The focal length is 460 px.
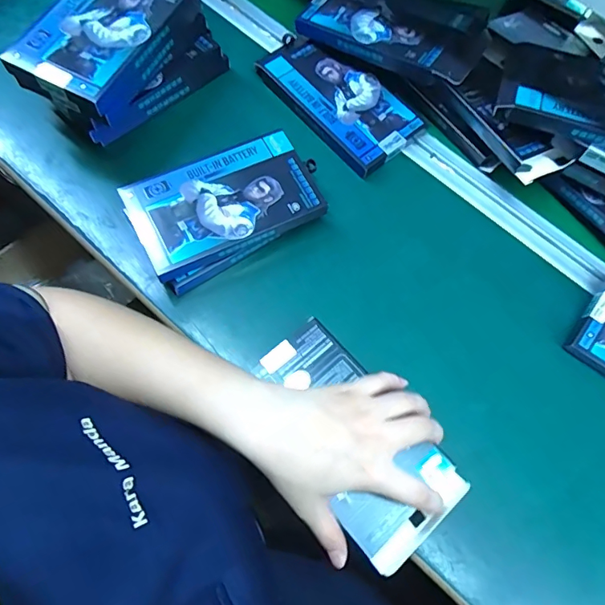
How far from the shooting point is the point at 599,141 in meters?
0.405

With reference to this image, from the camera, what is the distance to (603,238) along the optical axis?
0.458 metres

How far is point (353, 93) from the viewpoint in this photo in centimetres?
48.9

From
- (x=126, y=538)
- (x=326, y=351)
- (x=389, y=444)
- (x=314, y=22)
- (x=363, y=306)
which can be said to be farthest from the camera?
(x=314, y=22)

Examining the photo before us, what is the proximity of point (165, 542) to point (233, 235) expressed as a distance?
0.241 meters

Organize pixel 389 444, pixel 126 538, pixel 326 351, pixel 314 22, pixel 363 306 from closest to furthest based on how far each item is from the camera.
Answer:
pixel 126 538
pixel 389 444
pixel 326 351
pixel 363 306
pixel 314 22

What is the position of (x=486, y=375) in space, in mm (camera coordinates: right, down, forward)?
(170, 67, 422)

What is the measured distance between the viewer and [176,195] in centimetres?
40.9

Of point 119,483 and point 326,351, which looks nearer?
point 119,483

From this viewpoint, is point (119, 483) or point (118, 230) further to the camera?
point (118, 230)

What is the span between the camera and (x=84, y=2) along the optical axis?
1.384ft

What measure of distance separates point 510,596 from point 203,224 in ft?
1.264

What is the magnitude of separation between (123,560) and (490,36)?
0.540 m

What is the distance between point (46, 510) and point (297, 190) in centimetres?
31.2

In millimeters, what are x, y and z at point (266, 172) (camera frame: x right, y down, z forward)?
(-33, -122, 425)

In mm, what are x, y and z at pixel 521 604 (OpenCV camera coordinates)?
(165, 229, 345)

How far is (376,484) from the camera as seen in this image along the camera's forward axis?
1.043ft

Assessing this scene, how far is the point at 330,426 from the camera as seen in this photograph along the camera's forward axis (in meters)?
0.317

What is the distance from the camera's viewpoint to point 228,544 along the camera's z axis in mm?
307

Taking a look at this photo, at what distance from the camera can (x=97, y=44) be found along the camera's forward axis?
400 mm

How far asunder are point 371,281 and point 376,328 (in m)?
0.048

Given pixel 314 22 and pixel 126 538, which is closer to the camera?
pixel 126 538

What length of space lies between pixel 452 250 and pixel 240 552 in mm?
332
